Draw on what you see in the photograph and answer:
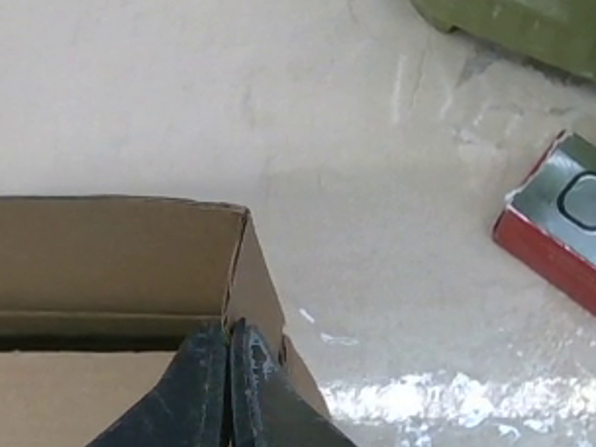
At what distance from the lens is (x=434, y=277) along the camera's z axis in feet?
1.228

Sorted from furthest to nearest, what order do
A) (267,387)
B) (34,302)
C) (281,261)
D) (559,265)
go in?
(281,261), (559,265), (34,302), (267,387)

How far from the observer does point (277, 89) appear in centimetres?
41.6

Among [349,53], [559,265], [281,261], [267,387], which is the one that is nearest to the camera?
[267,387]

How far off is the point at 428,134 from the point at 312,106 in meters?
0.062

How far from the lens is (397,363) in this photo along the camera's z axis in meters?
0.363

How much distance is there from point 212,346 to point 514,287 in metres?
0.265

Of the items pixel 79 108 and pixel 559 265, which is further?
pixel 79 108

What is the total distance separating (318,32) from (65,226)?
278 millimetres

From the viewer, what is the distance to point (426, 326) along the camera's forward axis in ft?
1.205

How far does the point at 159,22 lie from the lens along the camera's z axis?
1.437ft

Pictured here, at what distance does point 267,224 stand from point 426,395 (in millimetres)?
113

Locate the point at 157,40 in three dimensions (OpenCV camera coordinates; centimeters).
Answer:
(-8.0, -10.3, 43.4)

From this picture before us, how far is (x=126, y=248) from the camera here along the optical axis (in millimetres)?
178

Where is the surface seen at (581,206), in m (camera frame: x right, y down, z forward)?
(0.119, -0.007, 0.336)

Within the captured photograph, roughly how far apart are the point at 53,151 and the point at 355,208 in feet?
0.554

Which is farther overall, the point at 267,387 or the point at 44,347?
the point at 44,347

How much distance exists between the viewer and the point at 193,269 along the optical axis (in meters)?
0.180

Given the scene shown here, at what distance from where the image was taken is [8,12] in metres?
0.452

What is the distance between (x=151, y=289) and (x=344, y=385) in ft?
0.640

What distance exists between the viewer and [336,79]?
0.414m

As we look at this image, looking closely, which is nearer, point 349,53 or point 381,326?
point 381,326

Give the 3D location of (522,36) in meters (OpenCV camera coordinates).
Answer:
(0.102, -0.086, 0.365)
